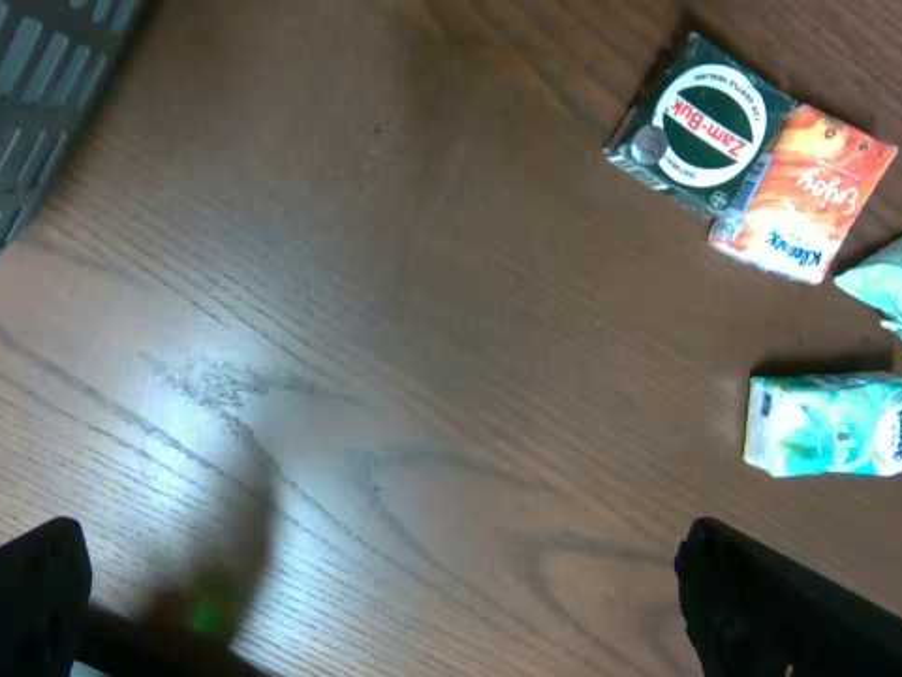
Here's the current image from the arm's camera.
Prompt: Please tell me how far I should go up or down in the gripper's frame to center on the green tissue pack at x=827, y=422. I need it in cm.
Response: Down: 10.7 cm

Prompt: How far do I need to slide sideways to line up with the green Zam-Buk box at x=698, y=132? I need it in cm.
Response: Right: 15.2 cm

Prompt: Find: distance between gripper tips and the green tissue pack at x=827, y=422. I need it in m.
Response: 0.326 m

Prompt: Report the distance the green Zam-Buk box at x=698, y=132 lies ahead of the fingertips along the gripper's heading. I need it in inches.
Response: 9.2 in

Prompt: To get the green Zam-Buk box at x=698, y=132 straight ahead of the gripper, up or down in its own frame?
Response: Up

